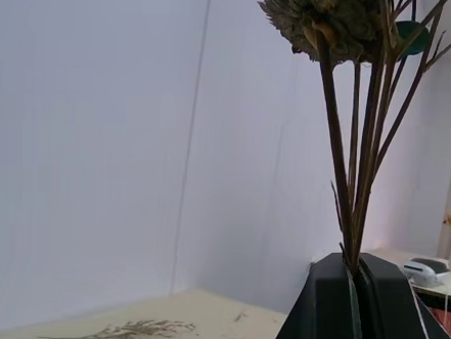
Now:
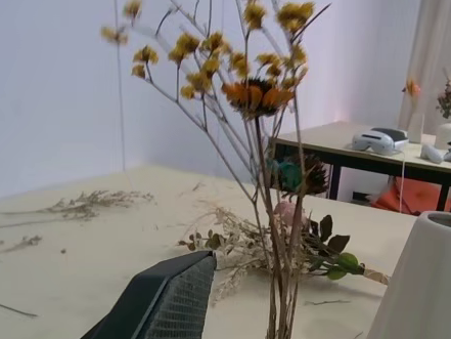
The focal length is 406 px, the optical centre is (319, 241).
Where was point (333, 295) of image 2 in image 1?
out of view
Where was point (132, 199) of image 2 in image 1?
[175, 328]
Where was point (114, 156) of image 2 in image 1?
[164, 281]
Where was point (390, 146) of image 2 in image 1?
[431, 279]
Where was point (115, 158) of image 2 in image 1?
[164, 283]
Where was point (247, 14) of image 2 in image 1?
moved
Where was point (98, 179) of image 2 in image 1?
[145, 304]
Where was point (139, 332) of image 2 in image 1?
on the gripper
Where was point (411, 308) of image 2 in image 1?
out of view
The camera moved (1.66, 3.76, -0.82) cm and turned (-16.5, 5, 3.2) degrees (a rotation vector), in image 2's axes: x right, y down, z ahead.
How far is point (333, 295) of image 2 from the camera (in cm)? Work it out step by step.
Same point in image 1: out of view, so can't triangulate
Depth by eye ≈ 47.4 cm
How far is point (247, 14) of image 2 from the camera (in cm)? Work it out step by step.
Same point in image 1: it moved, so can't triangulate
Depth by eye ≈ 17.6 cm
